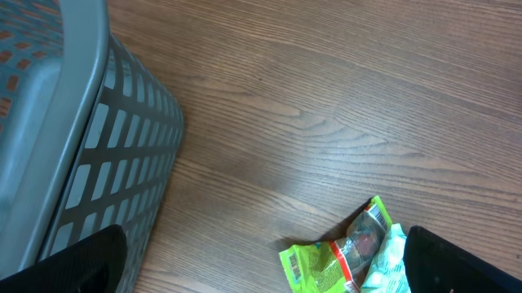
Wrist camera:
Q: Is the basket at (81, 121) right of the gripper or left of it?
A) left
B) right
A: A)
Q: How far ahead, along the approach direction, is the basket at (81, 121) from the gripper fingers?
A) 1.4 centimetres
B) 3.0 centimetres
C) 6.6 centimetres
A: B)
